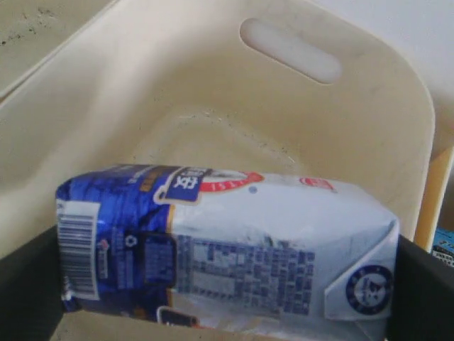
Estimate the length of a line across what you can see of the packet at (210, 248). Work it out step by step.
Actual size ≈ 9.2 cm
Opposite edges: (58, 234), (393, 267)
Apparent size = √((393 − 58)² + (267 − 234)²) = 337 px
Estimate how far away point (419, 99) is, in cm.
20.1
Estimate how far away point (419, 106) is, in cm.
20.0
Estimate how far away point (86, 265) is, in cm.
9.4
